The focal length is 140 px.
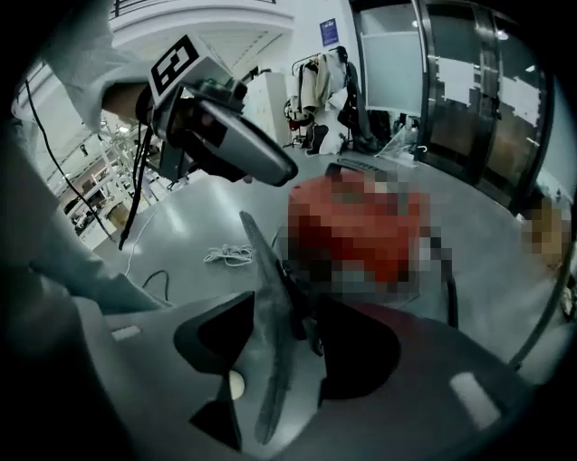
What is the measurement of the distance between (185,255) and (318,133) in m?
2.101

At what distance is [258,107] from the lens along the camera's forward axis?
7.814ft

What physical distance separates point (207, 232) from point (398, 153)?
7.410 ft

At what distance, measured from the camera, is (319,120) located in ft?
5.866

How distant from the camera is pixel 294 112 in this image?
1876 mm

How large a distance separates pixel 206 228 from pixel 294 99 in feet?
7.954

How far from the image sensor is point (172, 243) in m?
0.827

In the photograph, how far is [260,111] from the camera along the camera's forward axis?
7.981 ft

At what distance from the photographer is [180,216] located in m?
1.105

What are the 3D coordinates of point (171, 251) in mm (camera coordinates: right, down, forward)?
(-801, 149, 765)

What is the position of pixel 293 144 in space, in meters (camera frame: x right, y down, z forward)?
(0.123, -1.795, 2.577)

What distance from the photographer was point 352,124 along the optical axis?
4.810 ft

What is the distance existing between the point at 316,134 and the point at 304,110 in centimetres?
50.4

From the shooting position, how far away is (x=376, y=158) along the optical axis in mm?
1534

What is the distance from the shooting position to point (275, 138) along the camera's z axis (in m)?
2.615

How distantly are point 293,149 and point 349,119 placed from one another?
1125 mm

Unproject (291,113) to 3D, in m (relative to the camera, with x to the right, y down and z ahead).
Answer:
(0.061, -2.017, 1.934)
